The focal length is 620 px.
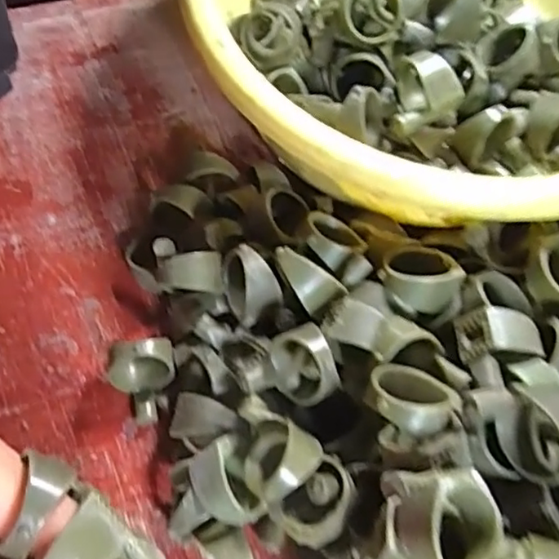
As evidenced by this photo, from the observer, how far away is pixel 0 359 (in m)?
0.245

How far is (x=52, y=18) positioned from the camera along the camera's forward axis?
0.328 meters

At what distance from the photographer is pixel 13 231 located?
26.9 cm

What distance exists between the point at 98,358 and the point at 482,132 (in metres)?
0.184

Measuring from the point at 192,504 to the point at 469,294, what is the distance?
118 millimetres

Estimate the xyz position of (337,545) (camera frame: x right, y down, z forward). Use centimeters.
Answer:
(1.8, 8.6, 20.6)

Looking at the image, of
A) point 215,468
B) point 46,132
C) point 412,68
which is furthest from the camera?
point 46,132

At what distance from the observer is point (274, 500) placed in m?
0.198

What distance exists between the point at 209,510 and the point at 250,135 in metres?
0.180

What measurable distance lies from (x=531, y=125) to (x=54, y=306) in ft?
0.709

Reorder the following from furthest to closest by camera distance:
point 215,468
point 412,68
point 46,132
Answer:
point 46,132 → point 412,68 → point 215,468

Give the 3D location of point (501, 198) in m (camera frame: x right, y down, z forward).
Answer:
(0.075, -0.028, 0.216)

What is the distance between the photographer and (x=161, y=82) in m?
0.316

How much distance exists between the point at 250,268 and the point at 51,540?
108mm

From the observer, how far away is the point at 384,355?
200 millimetres

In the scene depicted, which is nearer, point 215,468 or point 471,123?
point 215,468

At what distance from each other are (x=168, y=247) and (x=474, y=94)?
14.8 centimetres

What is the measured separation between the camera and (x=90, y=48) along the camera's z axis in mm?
321

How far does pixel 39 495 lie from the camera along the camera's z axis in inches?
6.12

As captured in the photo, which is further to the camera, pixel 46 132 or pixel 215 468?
pixel 46 132

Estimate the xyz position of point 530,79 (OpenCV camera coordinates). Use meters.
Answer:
(0.115, -0.093, 0.290)

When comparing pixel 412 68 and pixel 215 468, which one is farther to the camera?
pixel 412 68

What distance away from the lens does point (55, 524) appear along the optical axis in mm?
153
